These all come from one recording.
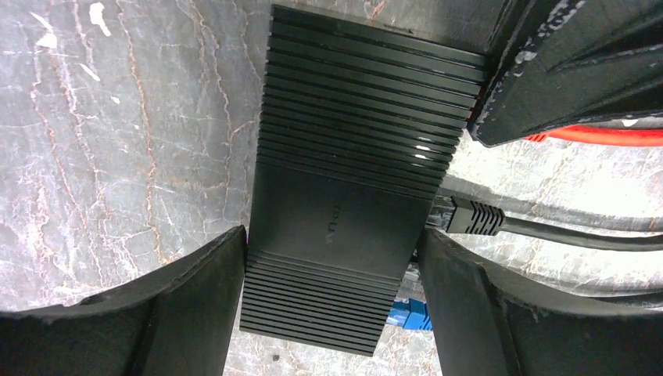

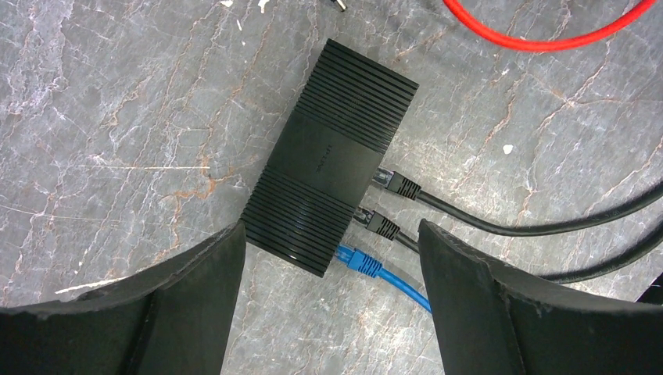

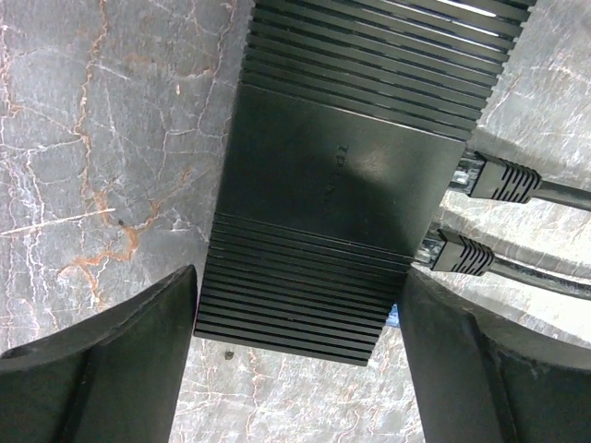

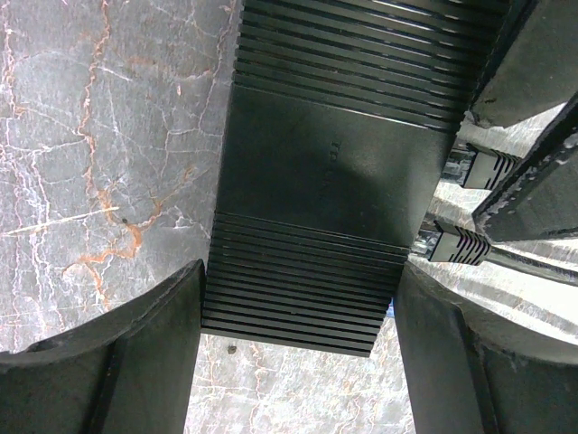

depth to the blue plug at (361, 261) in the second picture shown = 228 mm
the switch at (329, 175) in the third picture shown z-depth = 115 mm
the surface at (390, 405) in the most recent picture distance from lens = 204 mm
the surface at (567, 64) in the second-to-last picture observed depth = 124 mm
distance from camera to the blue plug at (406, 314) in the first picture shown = 158 mm
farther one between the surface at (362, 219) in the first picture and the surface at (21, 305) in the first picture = the surface at (21, 305) in the first picture
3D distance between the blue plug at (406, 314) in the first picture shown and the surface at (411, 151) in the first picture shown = 85 mm
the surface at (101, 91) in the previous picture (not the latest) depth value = 129 mm
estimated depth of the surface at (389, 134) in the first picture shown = 110 mm
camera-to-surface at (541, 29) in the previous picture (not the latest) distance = 120 mm
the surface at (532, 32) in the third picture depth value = 120 mm
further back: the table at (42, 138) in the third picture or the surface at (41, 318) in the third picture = the surface at (41, 318) in the third picture
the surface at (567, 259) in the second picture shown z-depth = 249 mm
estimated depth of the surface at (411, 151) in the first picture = 112 mm
